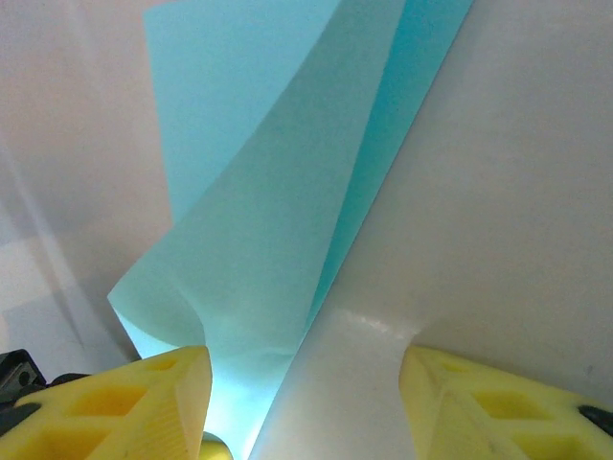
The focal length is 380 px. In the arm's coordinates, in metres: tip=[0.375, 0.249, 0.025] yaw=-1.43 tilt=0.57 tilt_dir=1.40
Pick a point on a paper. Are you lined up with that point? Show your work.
Paper: at (228, 283)
Spot straight below the gripper: (333, 340)
Offset right in the image ≈ -0.035 m
Offset up in the image ≈ 0.010 m
Image right, in the arm's axes = (cos(yaw), sin(yaw)) = (cos(-1.43), sin(-1.43)) = (0.140, -0.990)
Image up, in the arm's axes = (-sin(yaw), cos(yaw)) = (0.990, 0.140)
Move = offset right × image right + offset up × image up = -0.035 × (0.140, -0.990) + 0.010 × (0.990, 0.140) = (0.005, 0.036) m
Goal = tip + move = (0.375, 0.249) + (0.005, 0.036) = (0.380, 0.285) m
Length of the move = √(0.005² + 0.036²) = 0.036 m
Lined up (within 0.02 m)? 0.036 ≥ 0.02, so no
